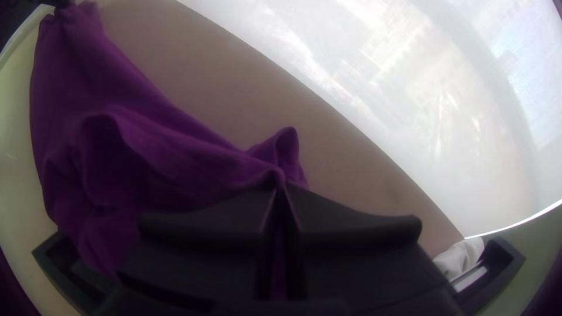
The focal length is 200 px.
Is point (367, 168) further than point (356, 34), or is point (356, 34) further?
point (356, 34)

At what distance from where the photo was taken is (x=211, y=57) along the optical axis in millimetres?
218

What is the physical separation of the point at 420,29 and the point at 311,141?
0.316 m

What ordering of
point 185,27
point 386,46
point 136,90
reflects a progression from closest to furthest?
1. point 136,90
2. point 185,27
3. point 386,46

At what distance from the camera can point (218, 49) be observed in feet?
0.741

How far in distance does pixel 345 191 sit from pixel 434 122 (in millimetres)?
340

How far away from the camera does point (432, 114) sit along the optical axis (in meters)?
0.354

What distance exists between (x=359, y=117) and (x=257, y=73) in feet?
1.061

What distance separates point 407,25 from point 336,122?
0.269 m

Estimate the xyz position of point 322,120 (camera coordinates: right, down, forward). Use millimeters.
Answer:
(46, -15, 221)

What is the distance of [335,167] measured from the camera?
200mm

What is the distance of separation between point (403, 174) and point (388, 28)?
28.2 cm

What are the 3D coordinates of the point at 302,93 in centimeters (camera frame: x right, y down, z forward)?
(2.4, -4.8, 23.1)

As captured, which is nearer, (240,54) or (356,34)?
(240,54)

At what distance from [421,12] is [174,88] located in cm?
41.0

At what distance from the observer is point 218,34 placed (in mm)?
238

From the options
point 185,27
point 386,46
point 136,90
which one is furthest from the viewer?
point 386,46

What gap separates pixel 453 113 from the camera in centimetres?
31.2

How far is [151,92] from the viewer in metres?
0.173

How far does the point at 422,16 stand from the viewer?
25.1 cm

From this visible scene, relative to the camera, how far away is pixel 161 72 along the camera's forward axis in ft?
0.626

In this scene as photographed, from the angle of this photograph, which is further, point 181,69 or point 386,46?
point 386,46

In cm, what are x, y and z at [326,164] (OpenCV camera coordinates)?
(4.5, 3.0, 19.8)
